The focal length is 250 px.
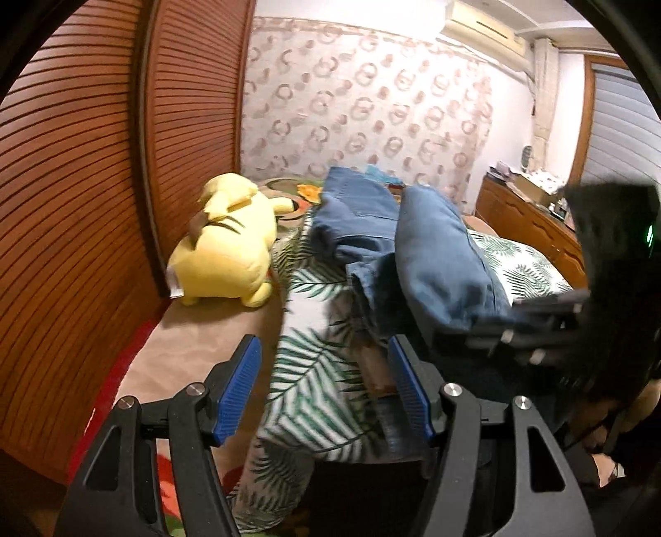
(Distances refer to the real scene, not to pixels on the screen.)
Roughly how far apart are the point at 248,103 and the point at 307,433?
2.310 meters

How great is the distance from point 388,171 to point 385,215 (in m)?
1.955

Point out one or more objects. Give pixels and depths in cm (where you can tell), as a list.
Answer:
- wooden dresser [532,222]: 142.9 cm
- blue denim pants [434,255]
- slatted wooden wardrobe doors [82,186]
- yellow plush toy [226,251]: 49.4 cm

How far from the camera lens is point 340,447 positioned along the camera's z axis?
166 mm

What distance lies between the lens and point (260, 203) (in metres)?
0.686

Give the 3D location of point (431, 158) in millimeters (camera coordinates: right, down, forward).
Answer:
(967, -1078, 1987)

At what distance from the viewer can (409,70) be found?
153.1cm

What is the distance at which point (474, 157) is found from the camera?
188.7 centimetres

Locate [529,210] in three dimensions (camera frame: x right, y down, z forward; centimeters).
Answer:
(159.6, -52.3, 146.3)

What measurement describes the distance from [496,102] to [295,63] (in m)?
1.847

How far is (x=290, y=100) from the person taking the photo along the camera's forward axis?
1.732 metres

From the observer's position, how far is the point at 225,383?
0.254ft

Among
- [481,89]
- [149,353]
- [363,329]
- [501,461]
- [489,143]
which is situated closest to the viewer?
[501,461]

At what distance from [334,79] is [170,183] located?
1763mm

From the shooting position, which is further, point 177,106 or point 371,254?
point 177,106

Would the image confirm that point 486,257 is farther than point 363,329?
Yes

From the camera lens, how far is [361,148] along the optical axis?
78.77 inches

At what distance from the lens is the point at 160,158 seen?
529mm
